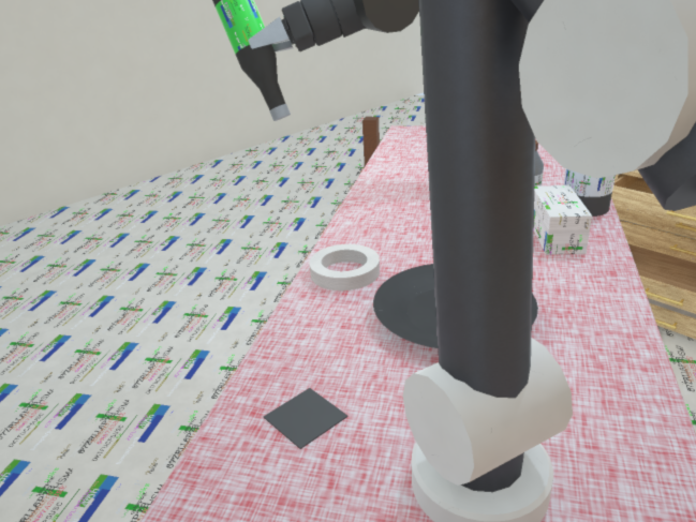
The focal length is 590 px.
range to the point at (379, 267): 95.4 centimetres
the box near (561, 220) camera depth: 95.2 centimetres
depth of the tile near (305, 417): 67.4 centimetres
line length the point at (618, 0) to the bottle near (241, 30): 73.1 centimetres
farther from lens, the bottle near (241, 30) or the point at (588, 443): the bottle near (241, 30)
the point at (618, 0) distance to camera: 27.2 centimetres
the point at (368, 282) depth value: 93.0 centimetres
